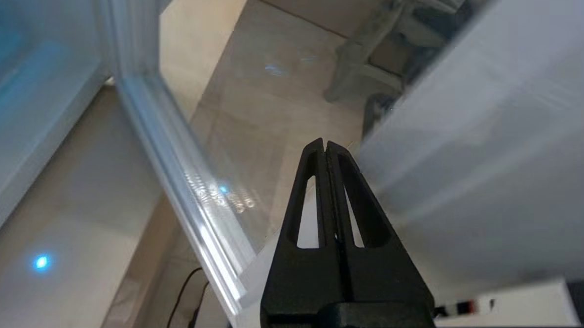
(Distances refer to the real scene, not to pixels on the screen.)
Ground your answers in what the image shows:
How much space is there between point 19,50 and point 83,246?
0.24 metres

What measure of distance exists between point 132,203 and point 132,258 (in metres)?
0.07

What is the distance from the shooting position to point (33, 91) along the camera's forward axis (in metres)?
0.36

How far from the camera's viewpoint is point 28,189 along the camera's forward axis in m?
0.35

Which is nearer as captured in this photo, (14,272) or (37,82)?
(14,272)

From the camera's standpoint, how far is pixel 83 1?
1.081 ft

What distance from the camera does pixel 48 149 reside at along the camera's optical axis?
351 millimetres

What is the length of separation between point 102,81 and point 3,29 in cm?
10.5

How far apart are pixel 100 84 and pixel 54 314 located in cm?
27.2

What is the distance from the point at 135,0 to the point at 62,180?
218 millimetres

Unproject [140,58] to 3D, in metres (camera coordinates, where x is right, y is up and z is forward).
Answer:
(-0.188, 0.130, 0.399)

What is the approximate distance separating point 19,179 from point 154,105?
0.15 metres

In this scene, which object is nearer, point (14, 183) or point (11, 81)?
point (14, 183)

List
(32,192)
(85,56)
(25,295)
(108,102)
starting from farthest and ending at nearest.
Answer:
(108,102) > (85,56) > (32,192) > (25,295)

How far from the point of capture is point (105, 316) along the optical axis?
12.70 inches

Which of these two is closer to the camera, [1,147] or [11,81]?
[1,147]

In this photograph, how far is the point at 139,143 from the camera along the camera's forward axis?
0.43m

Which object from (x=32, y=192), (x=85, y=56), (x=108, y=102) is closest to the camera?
(x=32, y=192)

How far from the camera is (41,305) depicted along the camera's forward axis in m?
0.31

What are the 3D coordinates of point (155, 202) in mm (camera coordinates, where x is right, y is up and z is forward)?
(-170, -48, 401)

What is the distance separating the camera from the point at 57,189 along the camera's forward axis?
0.36 metres

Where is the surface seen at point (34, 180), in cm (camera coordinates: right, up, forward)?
(-28.7, -1.9, 36.0)

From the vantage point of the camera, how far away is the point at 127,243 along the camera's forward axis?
0.36 meters
